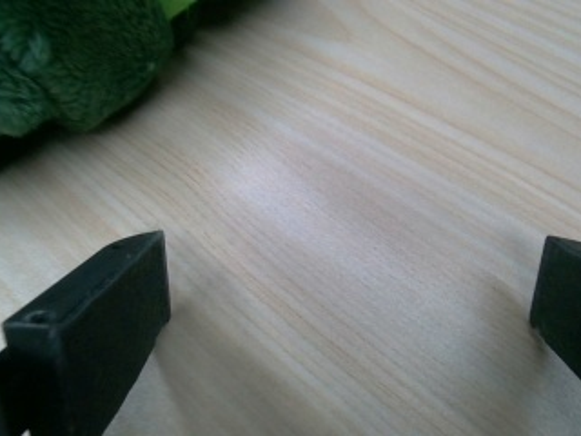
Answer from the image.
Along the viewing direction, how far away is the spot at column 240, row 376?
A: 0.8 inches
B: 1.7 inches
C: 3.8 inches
C
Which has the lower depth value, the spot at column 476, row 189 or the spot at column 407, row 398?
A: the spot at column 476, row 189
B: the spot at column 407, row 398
B
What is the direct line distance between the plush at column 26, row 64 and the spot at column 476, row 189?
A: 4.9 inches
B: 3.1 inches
A
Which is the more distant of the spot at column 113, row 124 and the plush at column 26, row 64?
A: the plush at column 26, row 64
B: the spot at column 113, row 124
B
